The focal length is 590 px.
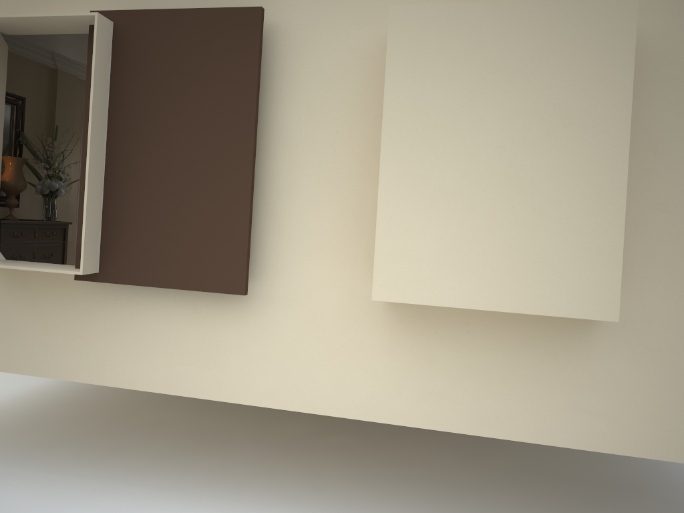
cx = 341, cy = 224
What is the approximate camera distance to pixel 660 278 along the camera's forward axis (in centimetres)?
270

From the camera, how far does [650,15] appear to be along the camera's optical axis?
2724mm

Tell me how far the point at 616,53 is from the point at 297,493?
3.06 metres

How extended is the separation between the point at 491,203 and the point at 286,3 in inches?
60.0

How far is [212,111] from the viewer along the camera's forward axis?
306 centimetres

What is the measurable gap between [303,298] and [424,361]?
27.2 inches

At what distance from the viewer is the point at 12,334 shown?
3466 mm

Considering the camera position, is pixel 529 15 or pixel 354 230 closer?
pixel 529 15

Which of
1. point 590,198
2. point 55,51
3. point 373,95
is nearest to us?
point 590,198

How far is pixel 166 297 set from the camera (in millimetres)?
3249

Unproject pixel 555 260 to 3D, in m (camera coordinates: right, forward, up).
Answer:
(0.92, 2.54, -0.15)

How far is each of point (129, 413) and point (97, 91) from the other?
3017mm

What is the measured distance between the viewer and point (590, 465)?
4.45 meters

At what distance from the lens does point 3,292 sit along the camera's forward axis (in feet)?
11.4

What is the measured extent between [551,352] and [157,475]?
264 cm

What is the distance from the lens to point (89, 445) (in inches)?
168

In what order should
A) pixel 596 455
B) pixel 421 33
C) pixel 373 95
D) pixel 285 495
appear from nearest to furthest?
pixel 421 33, pixel 373 95, pixel 285 495, pixel 596 455

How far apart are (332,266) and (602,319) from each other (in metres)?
1.29

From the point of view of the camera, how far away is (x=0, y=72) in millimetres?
3469

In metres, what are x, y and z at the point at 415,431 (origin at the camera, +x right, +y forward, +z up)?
(0.62, 4.97, -1.74)

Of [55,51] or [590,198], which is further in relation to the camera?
[55,51]

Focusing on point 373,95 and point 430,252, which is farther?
point 373,95

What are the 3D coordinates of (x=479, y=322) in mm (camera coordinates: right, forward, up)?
(671, 2876, -477)
